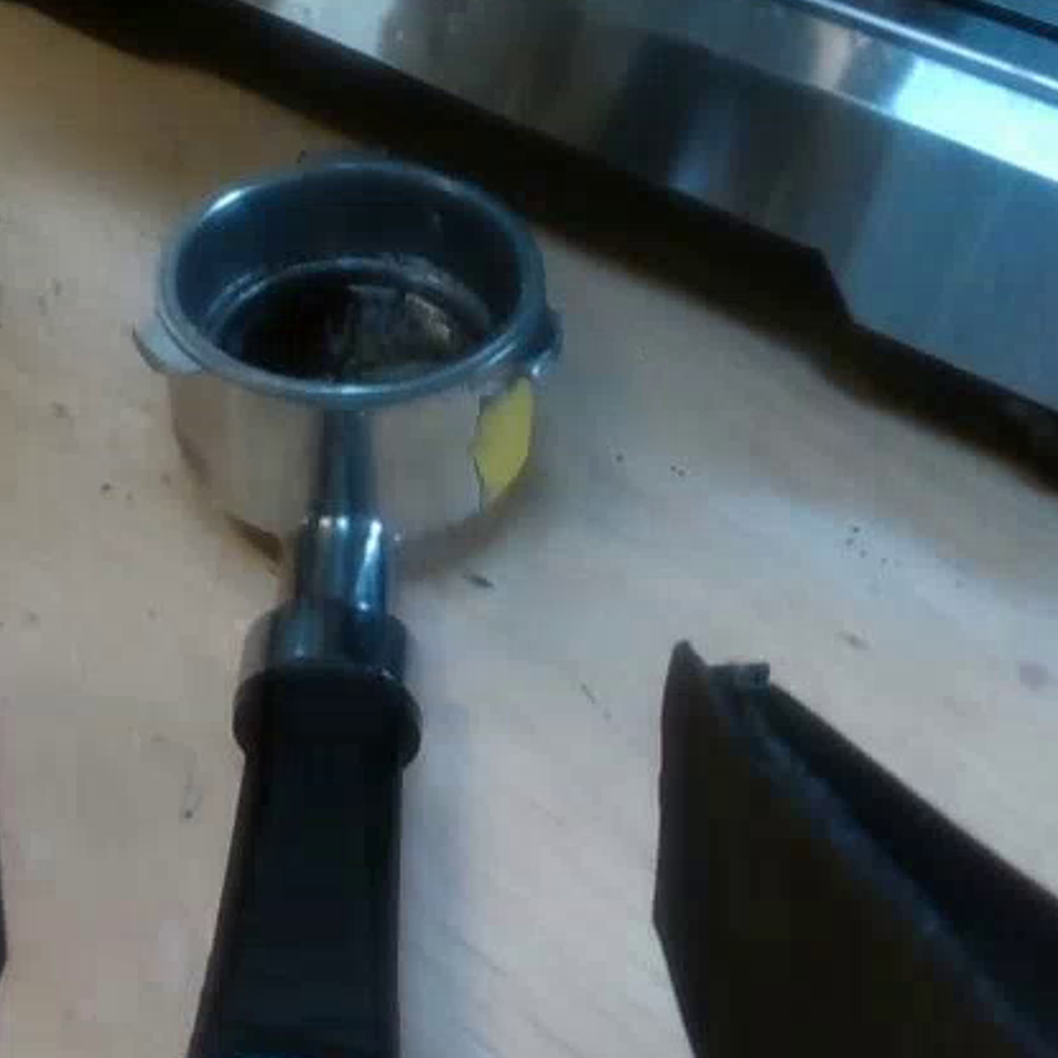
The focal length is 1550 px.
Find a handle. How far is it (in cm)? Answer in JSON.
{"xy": [304, 959], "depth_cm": 17.6}
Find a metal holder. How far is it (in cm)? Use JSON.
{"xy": [355, 335], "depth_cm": 25.3}
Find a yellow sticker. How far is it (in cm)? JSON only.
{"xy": [500, 444], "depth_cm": 23.0}
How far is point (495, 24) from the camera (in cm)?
27.2
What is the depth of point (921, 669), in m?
0.23
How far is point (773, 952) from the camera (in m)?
0.10
